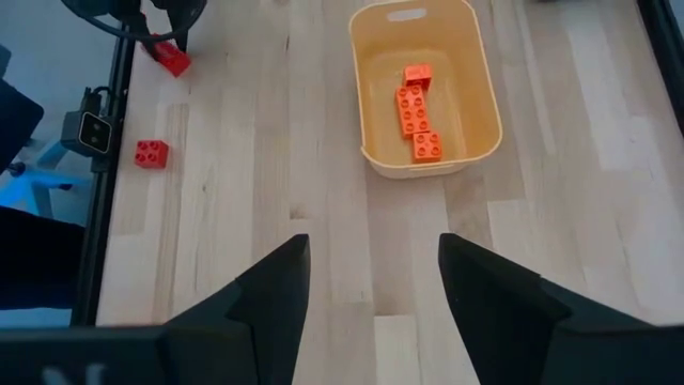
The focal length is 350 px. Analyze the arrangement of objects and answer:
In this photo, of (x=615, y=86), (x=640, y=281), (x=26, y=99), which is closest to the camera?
(x=640, y=281)

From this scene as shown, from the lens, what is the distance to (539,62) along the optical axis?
1.498ft

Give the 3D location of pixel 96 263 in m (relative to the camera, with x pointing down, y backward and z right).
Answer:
(0.091, -0.425, -0.310)

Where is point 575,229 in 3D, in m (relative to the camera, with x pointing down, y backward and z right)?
(0.045, -0.396, 0.269)

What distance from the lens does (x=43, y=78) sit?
1.563 metres

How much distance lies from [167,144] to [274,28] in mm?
229

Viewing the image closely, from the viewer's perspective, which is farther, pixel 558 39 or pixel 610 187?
pixel 558 39

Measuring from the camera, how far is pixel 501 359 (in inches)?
2.82

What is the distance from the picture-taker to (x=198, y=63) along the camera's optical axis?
500 millimetres

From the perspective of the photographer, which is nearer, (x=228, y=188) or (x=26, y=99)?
(x=228, y=188)

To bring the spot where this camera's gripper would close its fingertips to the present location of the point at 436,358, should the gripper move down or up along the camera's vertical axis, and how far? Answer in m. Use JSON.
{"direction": "down", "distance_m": 0.165}

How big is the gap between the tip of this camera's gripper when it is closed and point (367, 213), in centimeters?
31.2

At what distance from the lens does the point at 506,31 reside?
474mm

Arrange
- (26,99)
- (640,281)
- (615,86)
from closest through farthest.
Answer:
1. (640,281)
2. (615,86)
3. (26,99)

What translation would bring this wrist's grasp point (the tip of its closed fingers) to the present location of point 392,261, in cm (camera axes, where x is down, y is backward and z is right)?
(6.4, -29.4, 4.6)

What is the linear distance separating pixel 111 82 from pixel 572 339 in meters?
0.609

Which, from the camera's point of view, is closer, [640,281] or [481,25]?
[640,281]

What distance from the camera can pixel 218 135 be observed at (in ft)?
1.527

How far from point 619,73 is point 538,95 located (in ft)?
0.363

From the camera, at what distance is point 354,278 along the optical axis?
0.401 meters

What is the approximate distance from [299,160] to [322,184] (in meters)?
0.044

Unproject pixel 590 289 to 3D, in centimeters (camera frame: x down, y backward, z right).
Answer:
(11.0, -37.8, 27.4)

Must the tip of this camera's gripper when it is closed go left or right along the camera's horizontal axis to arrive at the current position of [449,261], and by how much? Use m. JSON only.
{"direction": "right", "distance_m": 0.019}

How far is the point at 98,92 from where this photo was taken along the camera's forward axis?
47.2cm

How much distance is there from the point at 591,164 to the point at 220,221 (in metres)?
0.463

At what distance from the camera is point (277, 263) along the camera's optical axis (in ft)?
0.263

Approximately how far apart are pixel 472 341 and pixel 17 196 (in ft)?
5.373
